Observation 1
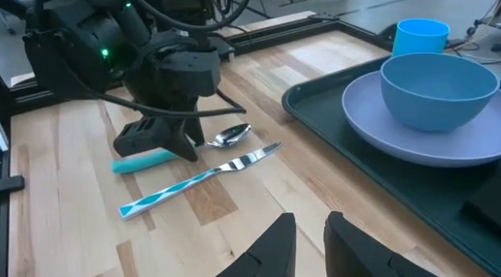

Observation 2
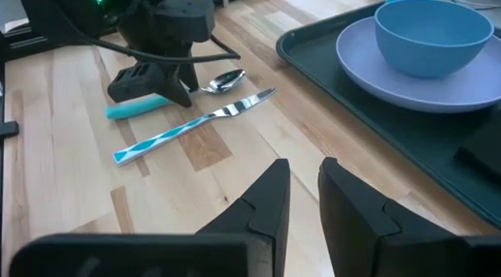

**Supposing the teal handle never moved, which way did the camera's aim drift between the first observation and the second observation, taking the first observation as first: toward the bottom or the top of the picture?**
The bottom

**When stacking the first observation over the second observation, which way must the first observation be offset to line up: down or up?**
Up

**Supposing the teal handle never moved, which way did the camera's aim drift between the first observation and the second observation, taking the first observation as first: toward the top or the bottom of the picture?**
The bottom

